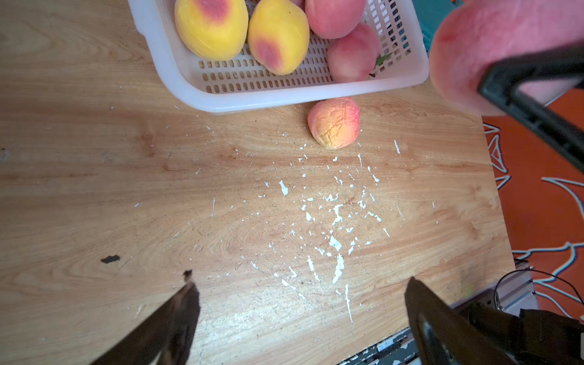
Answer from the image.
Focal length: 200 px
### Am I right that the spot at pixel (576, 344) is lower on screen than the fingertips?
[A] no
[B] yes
B

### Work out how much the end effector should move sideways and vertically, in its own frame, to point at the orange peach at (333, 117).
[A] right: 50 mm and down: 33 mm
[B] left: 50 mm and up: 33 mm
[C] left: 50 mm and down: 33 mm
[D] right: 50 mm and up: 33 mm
D

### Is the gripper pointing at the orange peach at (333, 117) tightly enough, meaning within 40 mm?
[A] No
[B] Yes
A

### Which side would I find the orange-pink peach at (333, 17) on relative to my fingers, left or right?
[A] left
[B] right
B

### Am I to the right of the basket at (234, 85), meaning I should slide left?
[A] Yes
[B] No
A

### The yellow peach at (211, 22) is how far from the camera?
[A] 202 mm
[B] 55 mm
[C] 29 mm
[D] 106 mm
A

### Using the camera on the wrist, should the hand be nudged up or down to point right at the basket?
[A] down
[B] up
B

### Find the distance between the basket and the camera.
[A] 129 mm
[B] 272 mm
B

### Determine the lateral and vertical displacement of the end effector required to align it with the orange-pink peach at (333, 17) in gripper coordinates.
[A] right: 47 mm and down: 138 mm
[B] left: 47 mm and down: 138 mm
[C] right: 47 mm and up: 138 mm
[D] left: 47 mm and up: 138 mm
C

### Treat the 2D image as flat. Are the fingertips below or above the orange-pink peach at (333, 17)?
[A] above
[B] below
B

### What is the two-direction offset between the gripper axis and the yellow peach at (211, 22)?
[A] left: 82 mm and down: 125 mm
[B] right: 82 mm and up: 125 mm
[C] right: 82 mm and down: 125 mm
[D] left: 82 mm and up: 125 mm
D

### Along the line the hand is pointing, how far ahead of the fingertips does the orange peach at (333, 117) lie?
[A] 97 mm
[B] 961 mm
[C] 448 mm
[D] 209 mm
D

